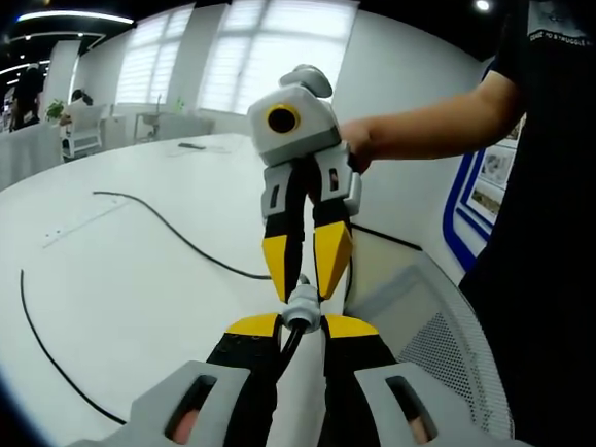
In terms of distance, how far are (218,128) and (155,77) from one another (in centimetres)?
178.5

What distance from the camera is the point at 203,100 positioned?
246.0 centimetres

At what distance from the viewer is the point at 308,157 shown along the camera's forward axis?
0.649ft

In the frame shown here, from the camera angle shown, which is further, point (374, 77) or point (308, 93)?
point (374, 77)

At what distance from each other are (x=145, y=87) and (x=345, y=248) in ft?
14.26

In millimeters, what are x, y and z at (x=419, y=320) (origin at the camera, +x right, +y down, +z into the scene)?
(159, 130, 235)

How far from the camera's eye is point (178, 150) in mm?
997

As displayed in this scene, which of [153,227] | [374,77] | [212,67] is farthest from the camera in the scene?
[212,67]

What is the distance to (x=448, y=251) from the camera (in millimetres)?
1761

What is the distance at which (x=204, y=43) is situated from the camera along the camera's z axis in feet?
6.90

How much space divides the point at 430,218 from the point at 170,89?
13.479 ft

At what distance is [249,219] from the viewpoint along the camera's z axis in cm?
55.4

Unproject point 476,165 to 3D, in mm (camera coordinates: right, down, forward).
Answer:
(1599, -506, 1417)

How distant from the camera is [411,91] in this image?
5.726 ft

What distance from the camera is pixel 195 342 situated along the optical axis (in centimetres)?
23.2

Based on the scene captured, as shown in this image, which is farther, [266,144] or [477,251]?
[477,251]

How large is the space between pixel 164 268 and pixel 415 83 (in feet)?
8.31
